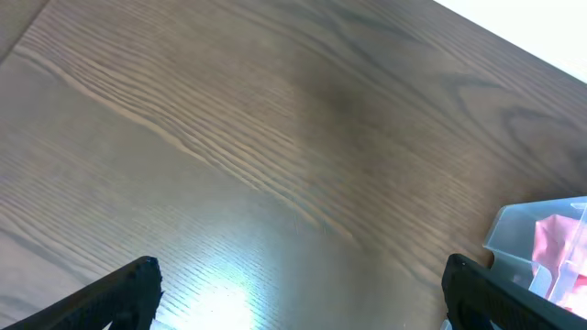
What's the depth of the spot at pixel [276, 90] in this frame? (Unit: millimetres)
390

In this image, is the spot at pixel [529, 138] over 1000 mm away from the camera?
No

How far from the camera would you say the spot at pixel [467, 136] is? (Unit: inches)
15.8

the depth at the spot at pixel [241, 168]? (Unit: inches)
14.8

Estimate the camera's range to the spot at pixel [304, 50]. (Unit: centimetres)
39.9

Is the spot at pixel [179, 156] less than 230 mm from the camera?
No

